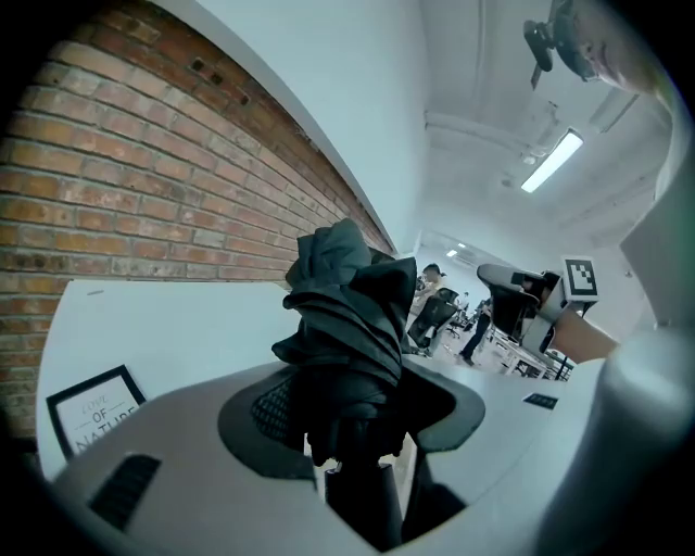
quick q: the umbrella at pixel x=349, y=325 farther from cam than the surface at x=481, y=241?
no

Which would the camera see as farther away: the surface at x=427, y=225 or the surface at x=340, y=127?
surface at x=427, y=225

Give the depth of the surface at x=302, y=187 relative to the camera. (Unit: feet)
2.3

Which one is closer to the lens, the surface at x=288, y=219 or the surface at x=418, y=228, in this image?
surface at x=288, y=219

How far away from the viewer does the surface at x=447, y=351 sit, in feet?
9.3

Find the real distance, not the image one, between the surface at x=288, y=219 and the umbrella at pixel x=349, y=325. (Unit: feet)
2.4

